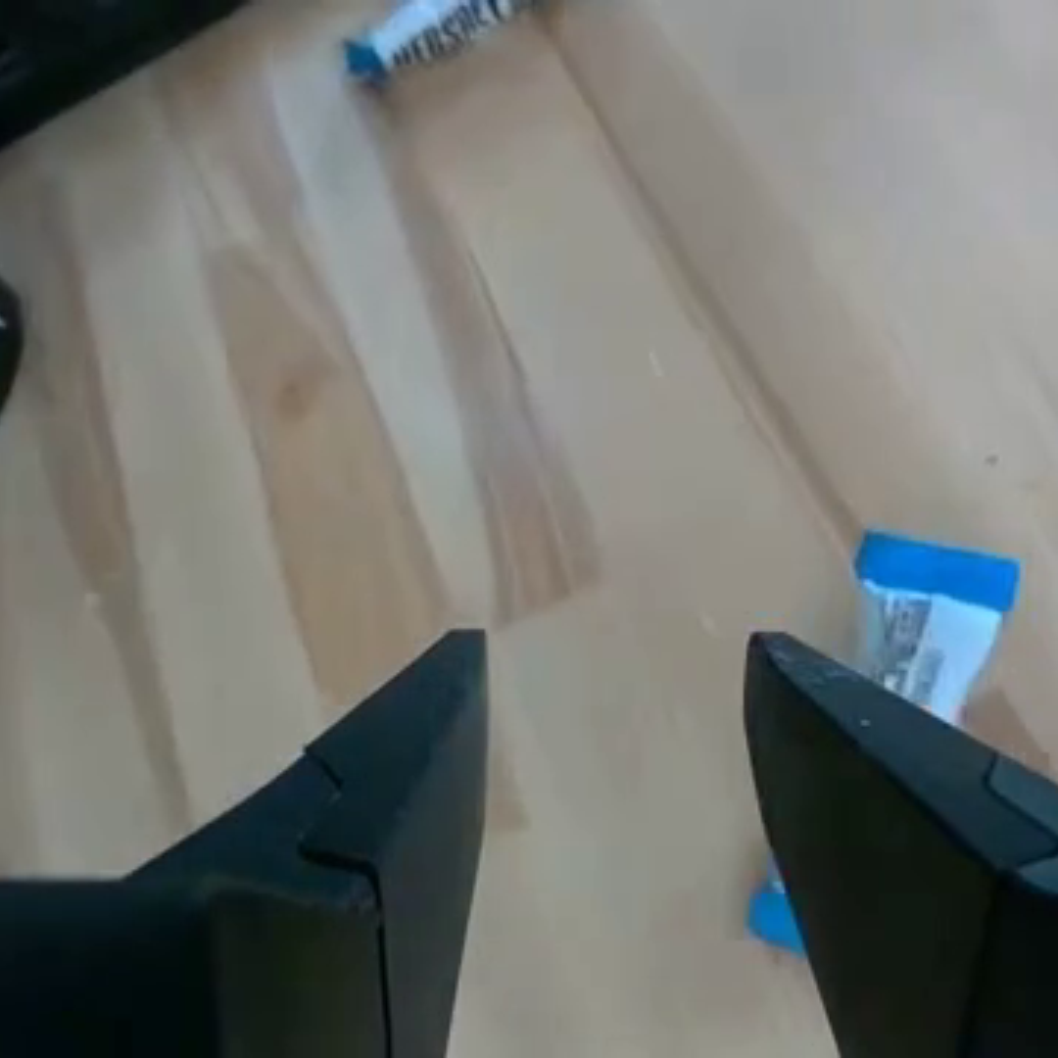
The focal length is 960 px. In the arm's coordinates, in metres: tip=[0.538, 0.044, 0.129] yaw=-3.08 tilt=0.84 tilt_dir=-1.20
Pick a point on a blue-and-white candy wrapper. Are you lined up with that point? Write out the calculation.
Blue-and-white candy wrapper: at (938, 589)
Spot straight below the gripper: (773, 828)
Gap right in the image ≈ 0.042 m
Gap up in the image ≈ 0.046 m
Image right, in the arm's axes = (cos(yaw), sin(yaw)) = (cos(-3.08), sin(-3.08)) = (-0.998, -0.062)
Image up, in the arm's axes = (-sin(yaw), cos(yaw)) = (0.062, -0.998)
Move = gap right × image right + gap up × image up = 0.042 × (-0.998, -0.062) + 0.046 × (0.062, -0.998) = (-0.039, -0.049) m
Goal = tip + move = (0.538, 0.044) + (-0.039, -0.049) = (0.499, -0.005) m
Distance to move = √((-0.039)² + (-0.049)²) = 0.063 m
Lined up (within 0.02 m)? 0.063 ≥ 0.02, so no
